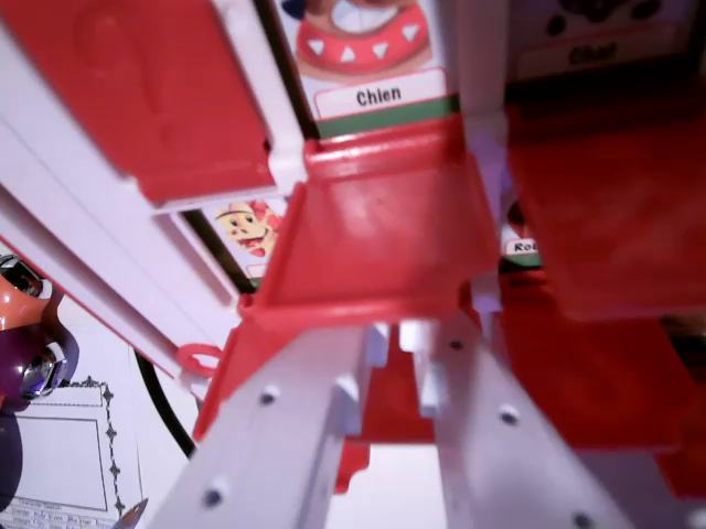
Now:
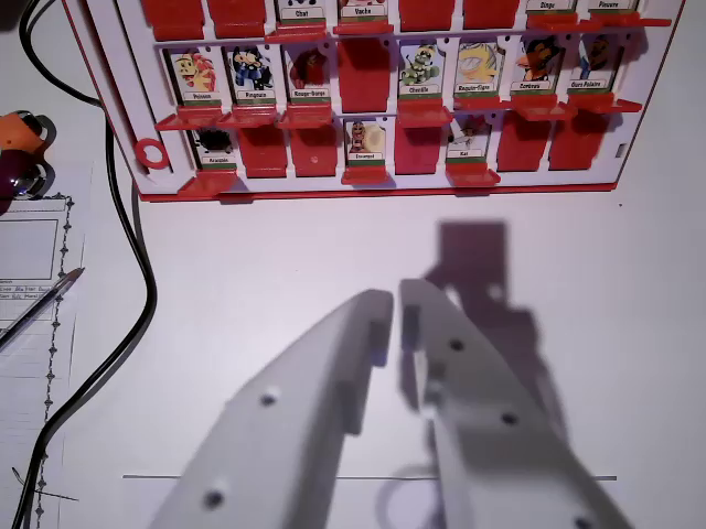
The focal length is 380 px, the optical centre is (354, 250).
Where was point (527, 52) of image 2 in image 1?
out of view
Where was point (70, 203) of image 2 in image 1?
[107, 394]
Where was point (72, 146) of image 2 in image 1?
hidden
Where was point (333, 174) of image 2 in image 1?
hidden
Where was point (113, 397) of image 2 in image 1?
out of view
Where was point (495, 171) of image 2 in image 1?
out of view
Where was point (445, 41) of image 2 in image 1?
out of view
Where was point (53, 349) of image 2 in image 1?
out of view
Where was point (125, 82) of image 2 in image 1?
[119, 276]
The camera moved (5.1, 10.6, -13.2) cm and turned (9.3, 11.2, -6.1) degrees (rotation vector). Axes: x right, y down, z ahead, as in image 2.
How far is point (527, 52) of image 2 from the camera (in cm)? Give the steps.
In image 1: out of view, so can't triangulate
Depth ≈ 20.2 cm
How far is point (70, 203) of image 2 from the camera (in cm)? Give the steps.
In image 1: (107, 394)
Lens distortion: small
Corrected for the turn = (107, 394) rotated by (-9.3, -11.2, 6.1) degrees = (-68, 465)
Disparity in y = 465 − 203 = 262 px
Pixels from centre = 465 − 250 = 215 px
Depth = (focal length × move down − pixels from centre × move ahead) ÷ disparity = (380 × 10.6 − 215 × (-13.2)) ÷ 262 = (4028 − (-2838)) ÷ 262 = 6866 ÷ 262 = 26.2 cm
